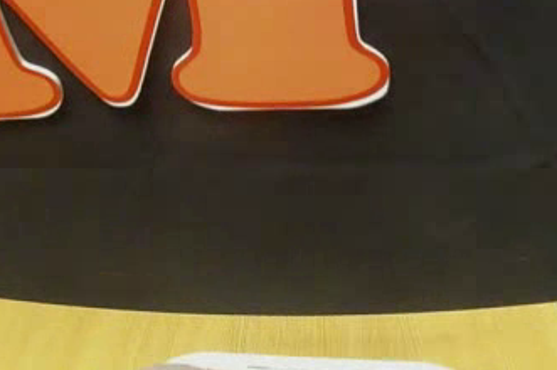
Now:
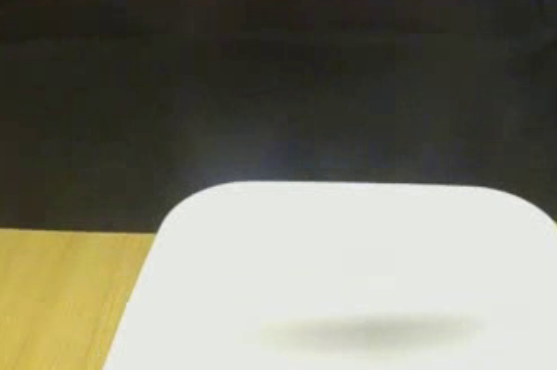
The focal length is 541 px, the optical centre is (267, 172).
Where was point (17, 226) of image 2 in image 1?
[37, 300]
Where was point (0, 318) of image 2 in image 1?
out of view
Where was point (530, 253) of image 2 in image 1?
out of view
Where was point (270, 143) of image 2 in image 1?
[261, 251]
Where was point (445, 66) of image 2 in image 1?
[428, 187]
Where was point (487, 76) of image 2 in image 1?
[473, 193]
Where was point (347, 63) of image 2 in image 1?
[329, 188]
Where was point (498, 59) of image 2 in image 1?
[485, 178]
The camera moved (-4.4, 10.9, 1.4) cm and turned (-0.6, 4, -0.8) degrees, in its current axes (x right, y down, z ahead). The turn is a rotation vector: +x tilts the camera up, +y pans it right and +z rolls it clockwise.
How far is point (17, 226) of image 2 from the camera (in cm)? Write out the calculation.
Match in image 1: (37, 300)
Lens distortion: too large to triangulate
Depth ≈ 63.3 cm
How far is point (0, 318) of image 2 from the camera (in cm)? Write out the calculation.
Match in image 1: out of view, so can't triangulate
Depth ≈ 51.7 cm
